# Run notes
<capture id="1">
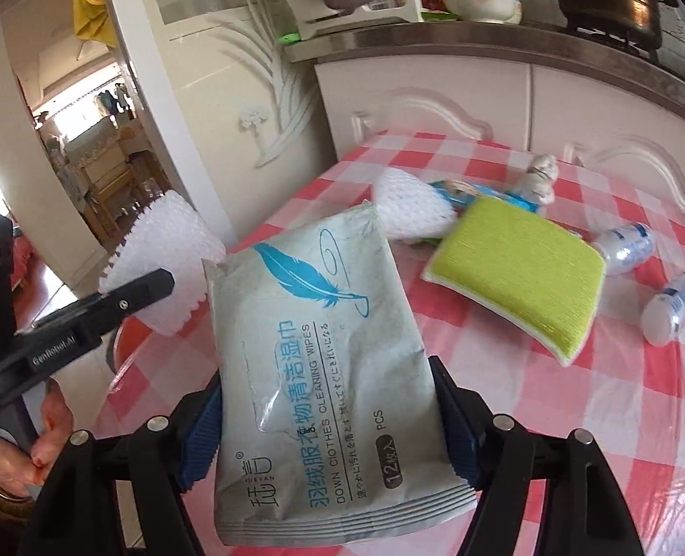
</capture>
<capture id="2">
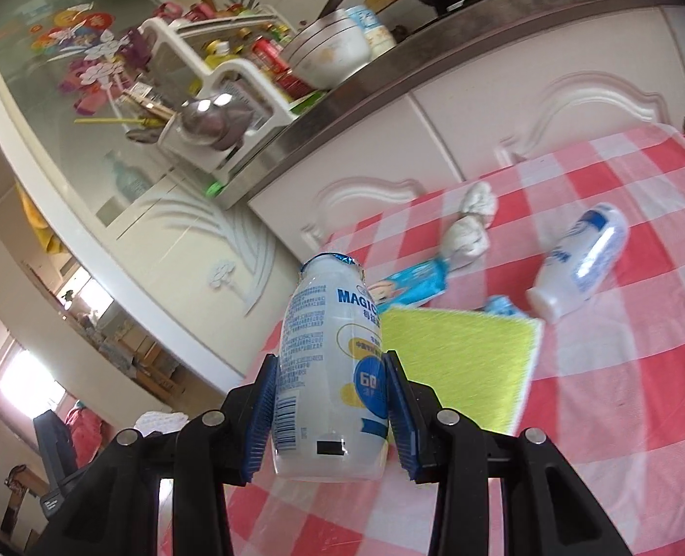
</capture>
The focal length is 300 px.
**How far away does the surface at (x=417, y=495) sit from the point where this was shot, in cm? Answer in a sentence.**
The depth of the surface at (x=417, y=495) is 14.6 cm.

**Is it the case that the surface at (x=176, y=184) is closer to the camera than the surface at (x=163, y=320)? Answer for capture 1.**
nope

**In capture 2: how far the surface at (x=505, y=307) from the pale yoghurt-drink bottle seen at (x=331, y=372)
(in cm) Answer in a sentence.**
The vector from the surface at (x=505, y=307) to the pale yoghurt-drink bottle seen at (x=331, y=372) has a length of 12.6 cm.

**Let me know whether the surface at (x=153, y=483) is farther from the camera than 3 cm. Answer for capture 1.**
yep

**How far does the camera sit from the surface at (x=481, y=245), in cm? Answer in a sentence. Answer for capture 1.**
The camera sees the surface at (x=481, y=245) at a depth of 18.1 cm.

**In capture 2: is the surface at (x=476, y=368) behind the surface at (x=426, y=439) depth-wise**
yep

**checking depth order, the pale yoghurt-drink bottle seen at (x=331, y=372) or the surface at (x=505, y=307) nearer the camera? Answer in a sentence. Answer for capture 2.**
Between the surface at (x=505, y=307) and the pale yoghurt-drink bottle seen at (x=331, y=372), the nearer to the camera turns out to be the pale yoghurt-drink bottle seen at (x=331, y=372).

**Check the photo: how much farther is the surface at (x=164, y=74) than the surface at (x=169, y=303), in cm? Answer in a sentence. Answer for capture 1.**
From the viewpoint, the surface at (x=164, y=74) is farther than the surface at (x=169, y=303) by approximately 14.3 cm.

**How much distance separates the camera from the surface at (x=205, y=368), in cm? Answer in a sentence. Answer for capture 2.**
The depth of the surface at (x=205, y=368) is 52.0 cm.

